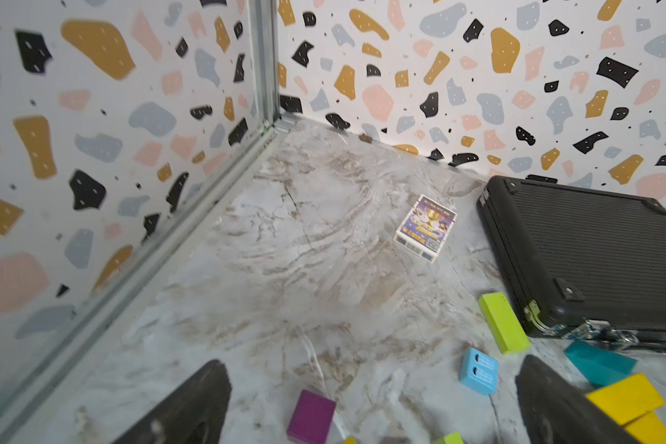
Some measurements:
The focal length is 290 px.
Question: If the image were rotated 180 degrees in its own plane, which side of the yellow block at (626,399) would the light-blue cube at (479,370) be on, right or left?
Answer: right

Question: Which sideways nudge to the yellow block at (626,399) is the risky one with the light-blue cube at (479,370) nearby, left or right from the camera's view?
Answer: left

